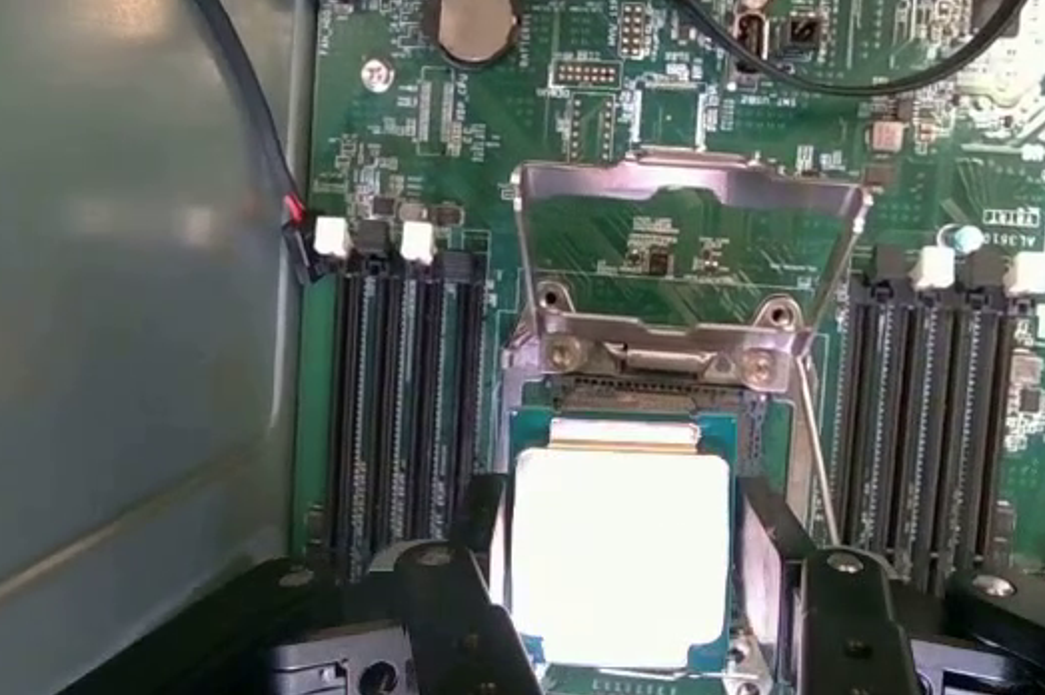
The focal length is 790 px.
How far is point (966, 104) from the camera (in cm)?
18.4
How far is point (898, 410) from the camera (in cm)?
18.6
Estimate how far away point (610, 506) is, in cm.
14.1
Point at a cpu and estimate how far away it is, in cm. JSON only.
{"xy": [624, 558], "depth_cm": 14.0}
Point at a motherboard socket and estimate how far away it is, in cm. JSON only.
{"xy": [756, 568], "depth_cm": 12.9}
